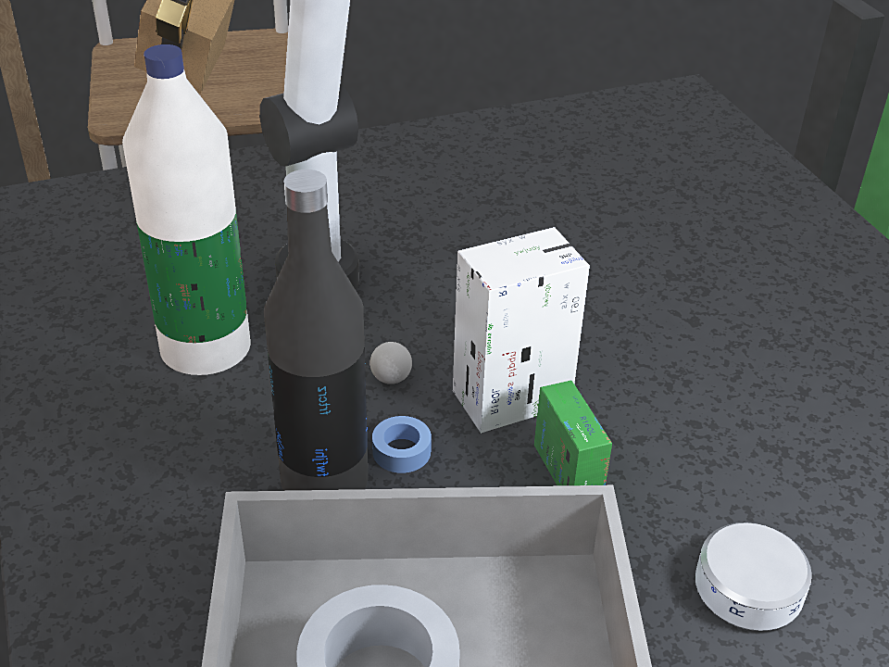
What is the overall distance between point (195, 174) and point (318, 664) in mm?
416

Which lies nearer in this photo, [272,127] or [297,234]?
[297,234]

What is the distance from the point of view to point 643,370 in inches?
43.75

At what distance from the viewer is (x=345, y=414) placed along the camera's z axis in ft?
2.969

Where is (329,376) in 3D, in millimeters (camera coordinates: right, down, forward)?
(-88, 33, 871)

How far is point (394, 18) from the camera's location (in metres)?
3.686

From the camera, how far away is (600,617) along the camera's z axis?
88.2cm

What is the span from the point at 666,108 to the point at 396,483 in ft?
2.490

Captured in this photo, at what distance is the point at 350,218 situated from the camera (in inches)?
51.27

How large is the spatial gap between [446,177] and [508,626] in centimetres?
65.0

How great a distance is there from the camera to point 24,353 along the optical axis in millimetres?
1110

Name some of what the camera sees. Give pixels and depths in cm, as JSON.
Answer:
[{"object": "box", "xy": [516, 324], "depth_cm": 97.2}, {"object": "bottle", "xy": [186, 220], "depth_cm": 98.0}]

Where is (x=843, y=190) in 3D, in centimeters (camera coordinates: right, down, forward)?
(102.8, -36.9, 294.5)

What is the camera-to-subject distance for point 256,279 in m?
1.210

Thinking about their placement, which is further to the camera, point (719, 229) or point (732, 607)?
point (719, 229)

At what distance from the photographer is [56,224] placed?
1279mm

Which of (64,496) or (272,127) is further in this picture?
(272,127)

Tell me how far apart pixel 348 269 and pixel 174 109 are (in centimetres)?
29.0
